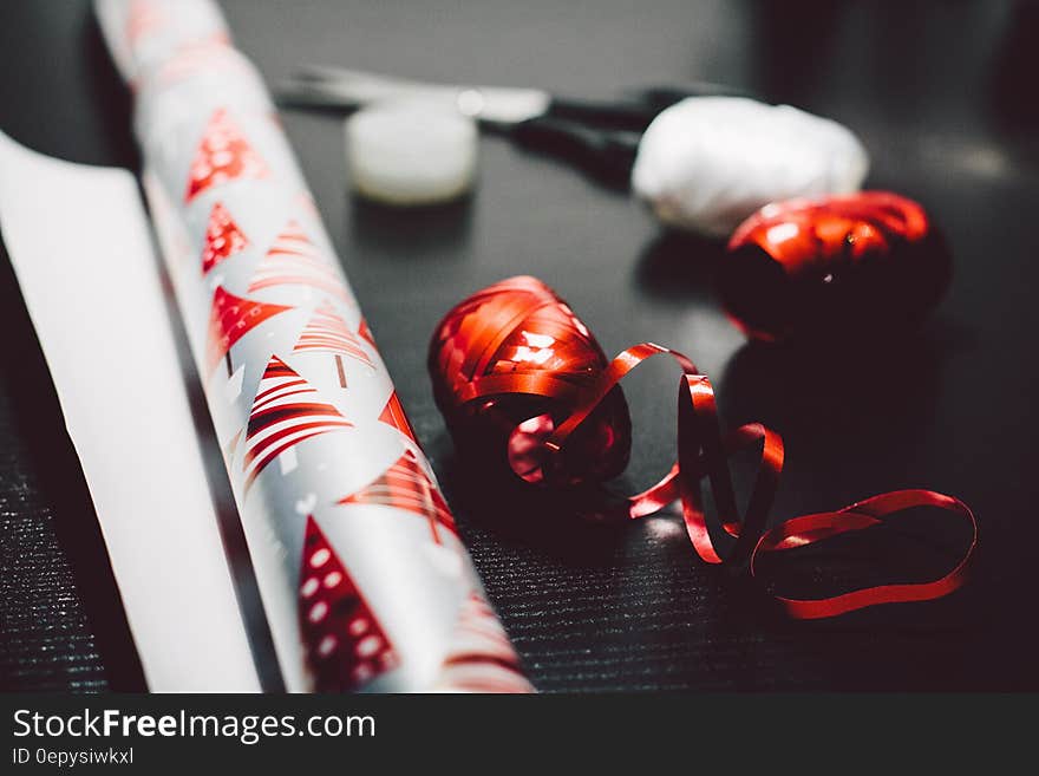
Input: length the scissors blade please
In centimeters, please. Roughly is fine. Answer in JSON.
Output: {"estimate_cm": 9}
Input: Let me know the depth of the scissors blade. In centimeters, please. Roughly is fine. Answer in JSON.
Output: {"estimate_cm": 53}
